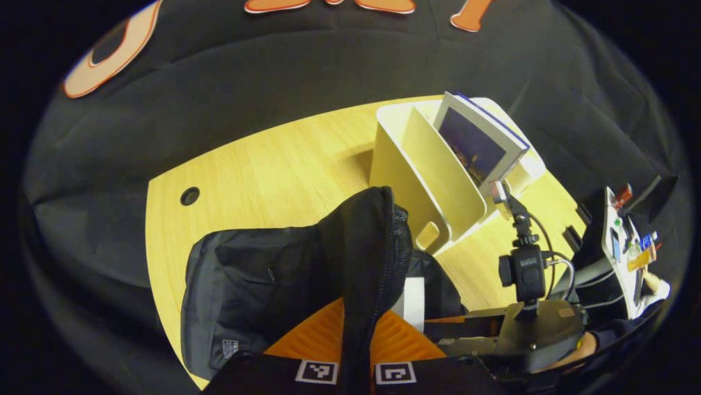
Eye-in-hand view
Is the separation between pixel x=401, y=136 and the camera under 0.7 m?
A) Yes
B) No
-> A)
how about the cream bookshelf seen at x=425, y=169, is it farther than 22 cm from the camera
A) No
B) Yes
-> B)
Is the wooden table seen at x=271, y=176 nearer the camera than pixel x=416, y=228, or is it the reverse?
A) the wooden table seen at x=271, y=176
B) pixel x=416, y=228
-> B)
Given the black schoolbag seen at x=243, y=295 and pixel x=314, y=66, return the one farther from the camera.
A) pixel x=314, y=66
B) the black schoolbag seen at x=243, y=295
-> A)
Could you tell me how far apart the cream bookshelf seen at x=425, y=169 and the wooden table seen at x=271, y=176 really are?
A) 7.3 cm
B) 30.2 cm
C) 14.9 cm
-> B)
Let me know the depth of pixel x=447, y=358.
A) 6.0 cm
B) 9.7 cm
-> A)
